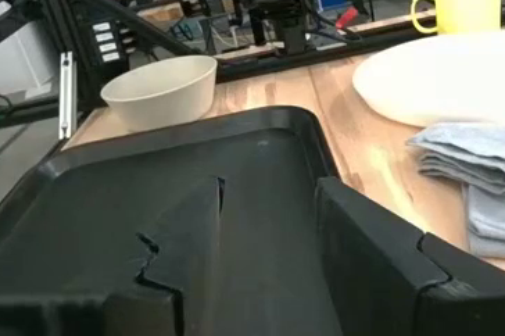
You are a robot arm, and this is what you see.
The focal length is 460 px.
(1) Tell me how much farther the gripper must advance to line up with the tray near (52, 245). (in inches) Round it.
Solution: Around 11 in.
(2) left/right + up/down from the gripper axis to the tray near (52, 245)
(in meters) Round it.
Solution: Left: 0.19 m, down: 0.20 m.
